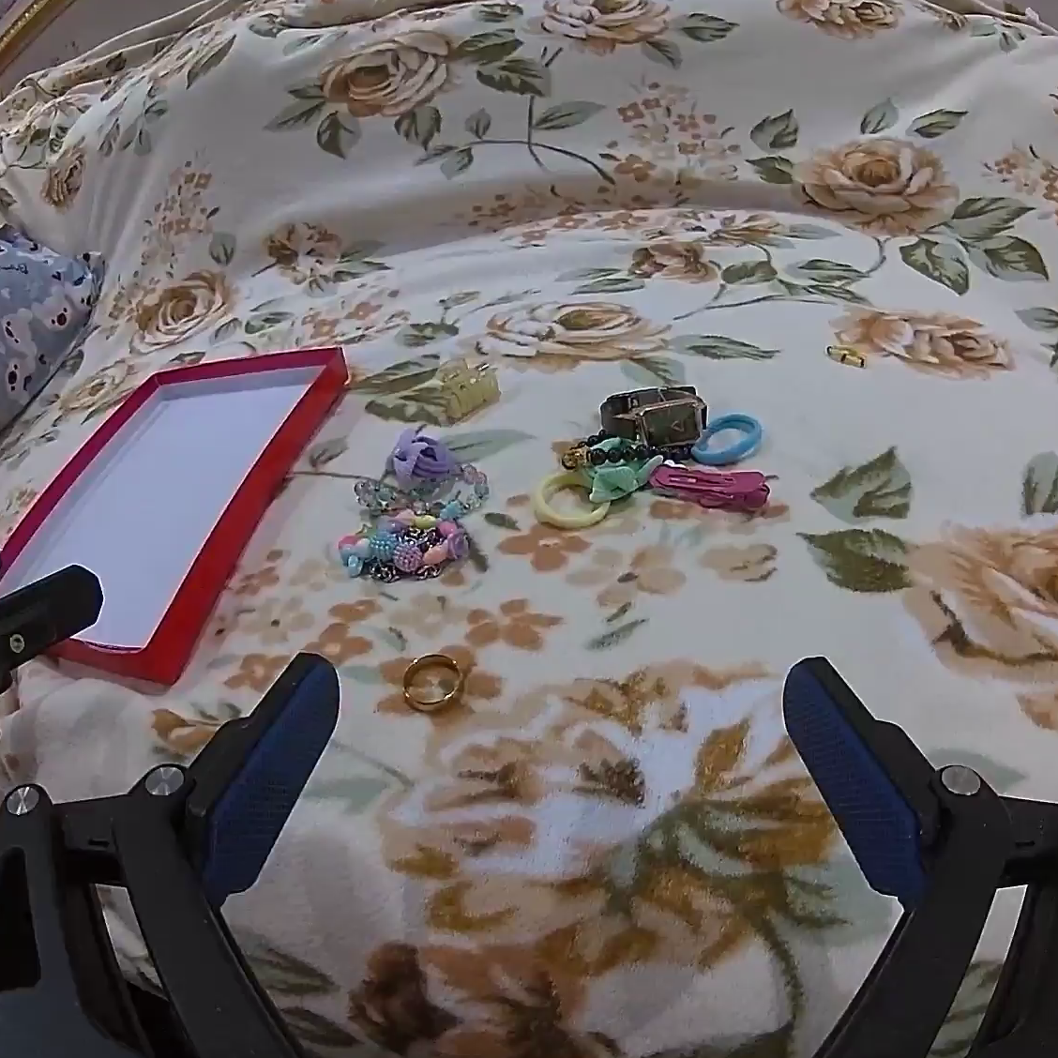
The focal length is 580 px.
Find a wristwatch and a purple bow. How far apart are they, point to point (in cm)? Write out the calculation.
Wristwatch: at (667, 418), depth ~ 30.0 cm
Purple bow: at (416, 457), depth ~ 30.9 cm
Gap across the image ~ 13.6 cm
Depth gap = 30.9 - 30.0 = 0.9 cm
Distance = sqrt(gap across the image**2 + depth gap**2) = sqrt(13.6**2 + 0.9**2) = 13.6 cm
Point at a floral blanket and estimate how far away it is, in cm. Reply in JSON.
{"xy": [724, 164], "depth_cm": 53.9}
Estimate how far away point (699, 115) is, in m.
0.529
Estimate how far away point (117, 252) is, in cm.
62.9
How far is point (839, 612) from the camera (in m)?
0.205
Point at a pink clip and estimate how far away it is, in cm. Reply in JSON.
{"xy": [719, 491], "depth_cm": 26.6}
